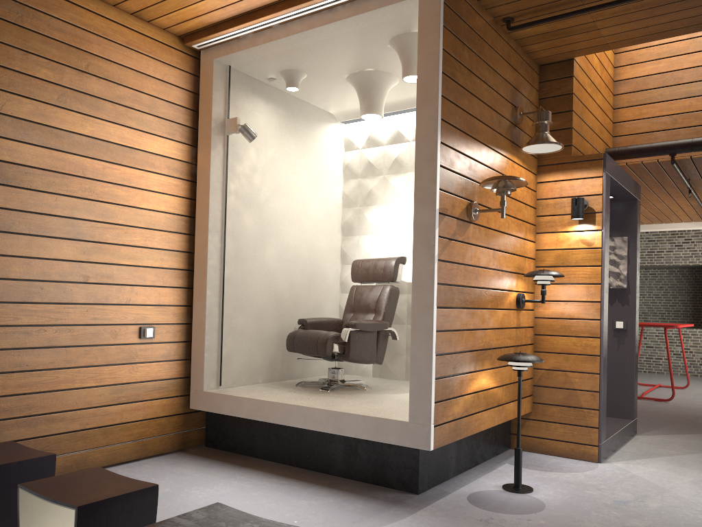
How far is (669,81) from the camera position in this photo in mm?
5568

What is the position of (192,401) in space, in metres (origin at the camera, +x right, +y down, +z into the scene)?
(-1.18, 0.80, 4.52)

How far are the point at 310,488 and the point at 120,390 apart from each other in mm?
1467

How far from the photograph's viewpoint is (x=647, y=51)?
5.68 metres

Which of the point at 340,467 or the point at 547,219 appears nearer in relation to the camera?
the point at 340,467

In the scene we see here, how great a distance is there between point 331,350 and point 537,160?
87.6 inches

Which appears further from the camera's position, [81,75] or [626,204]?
[626,204]

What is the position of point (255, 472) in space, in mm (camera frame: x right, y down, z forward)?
(-634, 1182, 4024)

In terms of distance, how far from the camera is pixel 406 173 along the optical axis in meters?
5.47

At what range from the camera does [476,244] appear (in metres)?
3.87

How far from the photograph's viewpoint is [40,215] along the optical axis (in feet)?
11.9

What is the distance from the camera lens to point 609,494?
374 centimetres

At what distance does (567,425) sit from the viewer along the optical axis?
183 inches

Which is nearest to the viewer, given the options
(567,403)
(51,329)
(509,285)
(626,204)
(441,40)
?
(441,40)

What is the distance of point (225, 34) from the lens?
4.26 meters

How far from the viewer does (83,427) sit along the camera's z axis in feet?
12.7

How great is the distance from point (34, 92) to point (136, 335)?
164 centimetres

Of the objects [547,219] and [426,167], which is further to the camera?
[547,219]

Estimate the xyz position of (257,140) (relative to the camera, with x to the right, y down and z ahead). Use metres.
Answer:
(-0.75, -1.24, 4.89)

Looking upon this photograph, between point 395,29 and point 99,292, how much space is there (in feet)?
8.44

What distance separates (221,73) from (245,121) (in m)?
0.39

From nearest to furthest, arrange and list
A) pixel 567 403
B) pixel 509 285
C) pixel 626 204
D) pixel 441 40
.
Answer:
pixel 441 40 < pixel 509 285 < pixel 567 403 < pixel 626 204

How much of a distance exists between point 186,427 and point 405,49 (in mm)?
3121
